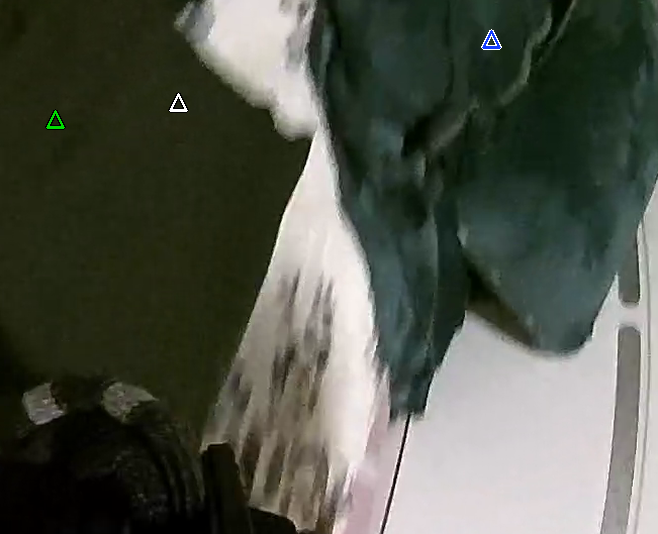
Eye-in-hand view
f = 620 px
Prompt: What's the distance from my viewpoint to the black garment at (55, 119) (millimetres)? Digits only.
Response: 248

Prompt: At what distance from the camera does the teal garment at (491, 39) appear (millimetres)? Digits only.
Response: 602

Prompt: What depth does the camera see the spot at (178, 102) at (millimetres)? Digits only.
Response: 326

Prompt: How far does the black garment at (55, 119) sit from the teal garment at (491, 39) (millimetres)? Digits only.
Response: 490

